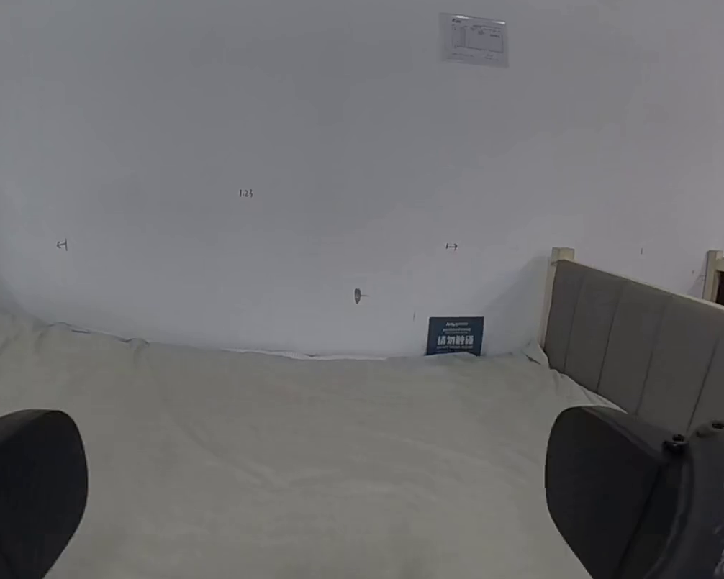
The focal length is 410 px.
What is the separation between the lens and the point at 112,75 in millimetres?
988

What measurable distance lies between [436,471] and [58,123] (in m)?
1.436

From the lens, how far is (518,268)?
1.226 metres

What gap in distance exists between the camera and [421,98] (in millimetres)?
1088

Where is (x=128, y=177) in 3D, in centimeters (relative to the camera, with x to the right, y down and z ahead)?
(-71.1, -32.2, 107.1)

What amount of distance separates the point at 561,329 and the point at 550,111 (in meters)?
0.666

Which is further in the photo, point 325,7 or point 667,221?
point 667,221

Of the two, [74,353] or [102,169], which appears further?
[102,169]

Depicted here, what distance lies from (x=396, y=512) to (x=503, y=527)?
0.160 meters

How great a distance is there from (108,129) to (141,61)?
0.785ft

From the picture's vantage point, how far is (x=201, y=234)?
44.40 inches

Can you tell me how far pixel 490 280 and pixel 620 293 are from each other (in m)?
0.450

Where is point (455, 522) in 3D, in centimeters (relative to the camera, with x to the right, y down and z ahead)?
(14.2, 35.0, 54.7)

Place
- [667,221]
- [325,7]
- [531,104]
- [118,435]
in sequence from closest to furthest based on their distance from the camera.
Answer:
[118,435] → [325,7] → [531,104] → [667,221]

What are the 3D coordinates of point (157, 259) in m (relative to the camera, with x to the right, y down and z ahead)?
(-0.619, -0.075, 1.134)

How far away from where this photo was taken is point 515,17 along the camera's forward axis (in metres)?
1.045

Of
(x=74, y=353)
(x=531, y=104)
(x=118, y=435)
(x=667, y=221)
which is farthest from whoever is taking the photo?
(x=667, y=221)

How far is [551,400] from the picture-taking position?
88.9cm

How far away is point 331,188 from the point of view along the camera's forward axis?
3.700ft

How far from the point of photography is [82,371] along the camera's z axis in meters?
0.836

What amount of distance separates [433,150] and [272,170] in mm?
472

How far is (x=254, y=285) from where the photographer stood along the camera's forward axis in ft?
3.847
